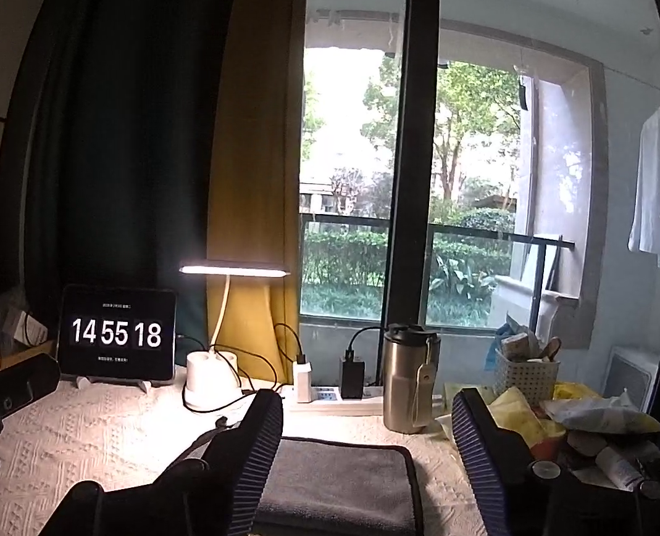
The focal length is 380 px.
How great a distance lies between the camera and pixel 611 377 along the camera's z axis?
187.1 cm

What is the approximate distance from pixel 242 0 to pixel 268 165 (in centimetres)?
33.3

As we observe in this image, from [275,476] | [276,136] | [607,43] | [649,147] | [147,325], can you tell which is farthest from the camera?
[607,43]

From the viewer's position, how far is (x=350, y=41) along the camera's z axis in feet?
3.788

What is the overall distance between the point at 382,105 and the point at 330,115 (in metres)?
0.176

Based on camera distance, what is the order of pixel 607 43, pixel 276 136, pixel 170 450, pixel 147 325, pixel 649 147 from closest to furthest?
pixel 170 450, pixel 276 136, pixel 147 325, pixel 649 147, pixel 607 43

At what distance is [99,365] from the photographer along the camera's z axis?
605 mm

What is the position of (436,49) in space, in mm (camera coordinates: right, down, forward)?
(217, -481, 710)

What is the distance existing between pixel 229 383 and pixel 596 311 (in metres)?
2.254

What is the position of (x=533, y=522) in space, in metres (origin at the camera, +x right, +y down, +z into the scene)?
(0.044, 0.056, 0.061)

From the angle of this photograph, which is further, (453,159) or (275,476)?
(453,159)

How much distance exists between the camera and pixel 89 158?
0.651 metres

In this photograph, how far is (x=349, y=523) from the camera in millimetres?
315

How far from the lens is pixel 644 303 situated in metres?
1.840

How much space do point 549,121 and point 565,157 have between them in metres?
0.259

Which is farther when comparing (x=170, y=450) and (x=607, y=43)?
(x=607, y=43)

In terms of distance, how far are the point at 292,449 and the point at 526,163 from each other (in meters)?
2.310

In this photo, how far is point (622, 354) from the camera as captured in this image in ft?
5.956

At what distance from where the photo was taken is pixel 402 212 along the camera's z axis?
0.748m

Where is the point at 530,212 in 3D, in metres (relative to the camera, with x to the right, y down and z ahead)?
(1.302, -0.385, 2.239)

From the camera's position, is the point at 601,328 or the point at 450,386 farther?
the point at 601,328

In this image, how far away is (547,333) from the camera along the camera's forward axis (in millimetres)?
2038

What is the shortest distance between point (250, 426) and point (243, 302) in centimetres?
56.1
